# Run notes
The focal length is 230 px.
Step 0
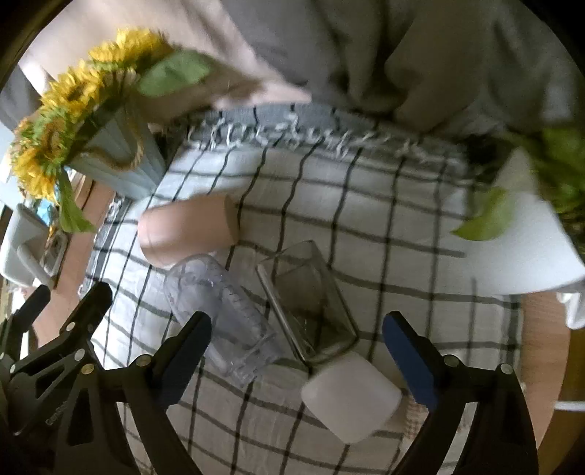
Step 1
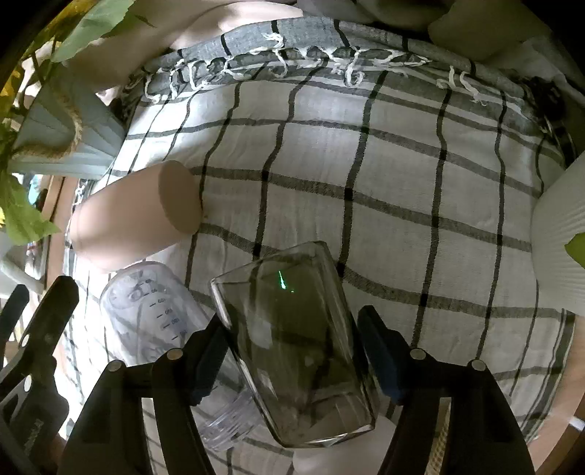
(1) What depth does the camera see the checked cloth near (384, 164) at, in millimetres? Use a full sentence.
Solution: The checked cloth near (384, 164) is at a depth of 142 millimeters.
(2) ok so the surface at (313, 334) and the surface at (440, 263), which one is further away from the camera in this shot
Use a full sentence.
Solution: Of the surface at (313, 334) and the surface at (440, 263), the one sitting further away is the surface at (440, 263).
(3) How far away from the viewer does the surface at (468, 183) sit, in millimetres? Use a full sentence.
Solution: The distance between the lens and the surface at (468, 183) is 127 millimeters.
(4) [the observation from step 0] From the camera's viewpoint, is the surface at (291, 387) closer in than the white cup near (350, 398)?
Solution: no
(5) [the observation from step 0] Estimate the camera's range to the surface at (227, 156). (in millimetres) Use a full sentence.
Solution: Seen from the camera, the surface at (227, 156) lies at a depth of 316 millimeters.
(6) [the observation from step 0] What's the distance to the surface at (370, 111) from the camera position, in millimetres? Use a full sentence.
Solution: Looking through the camera, the surface at (370, 111) is about 258 millimeters away.
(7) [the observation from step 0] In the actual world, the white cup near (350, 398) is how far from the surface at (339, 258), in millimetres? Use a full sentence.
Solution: The white cup near (350, 398) and the surface at (339, 258) sit about 144 millimeters from each other.
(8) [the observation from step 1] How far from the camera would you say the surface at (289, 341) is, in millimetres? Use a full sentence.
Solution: From the lens, the surface at (289, 341) is about 86 millimeters away.
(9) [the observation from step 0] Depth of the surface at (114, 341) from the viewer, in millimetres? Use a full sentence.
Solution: The distance from the camera to the surface at (114, 341) is 231 millimeters.
